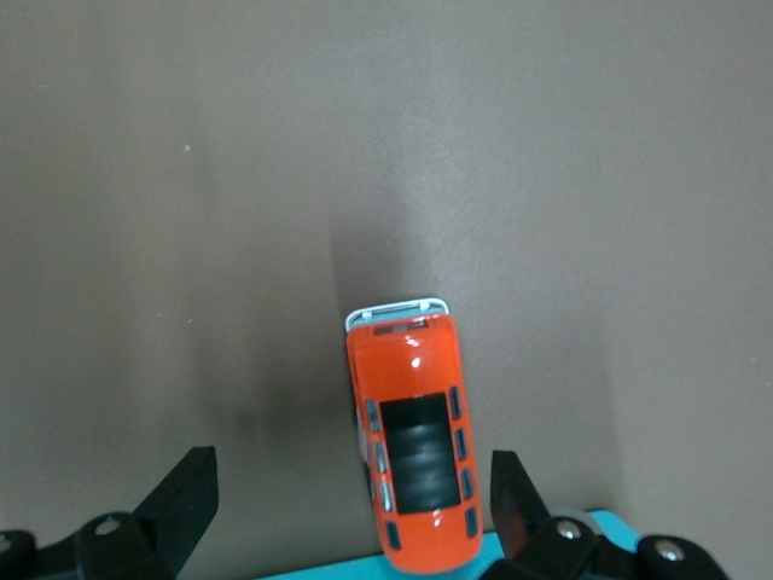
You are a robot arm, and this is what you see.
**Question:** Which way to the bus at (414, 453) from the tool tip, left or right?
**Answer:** right

